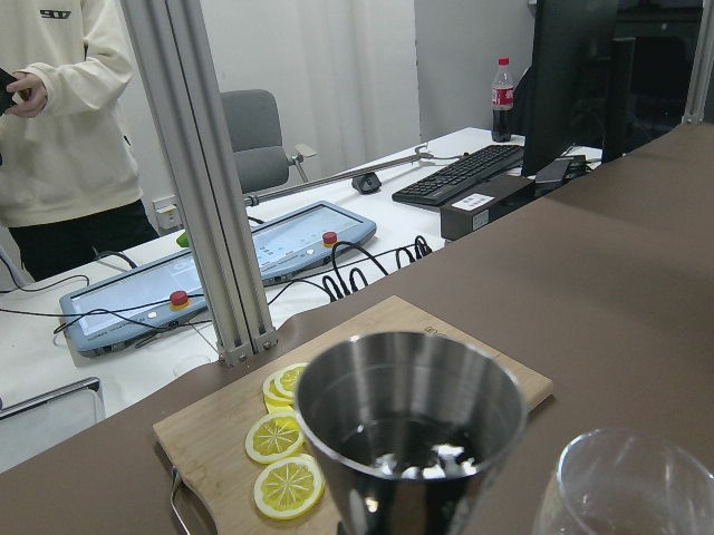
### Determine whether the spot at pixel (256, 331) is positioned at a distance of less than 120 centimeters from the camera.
Yes.

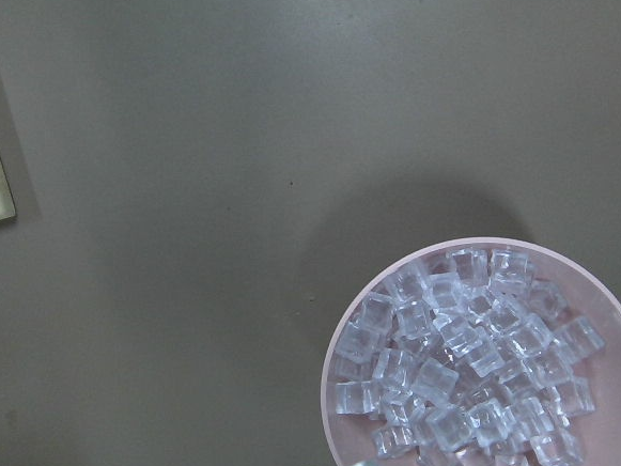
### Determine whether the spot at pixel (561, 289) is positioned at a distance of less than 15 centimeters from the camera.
No.

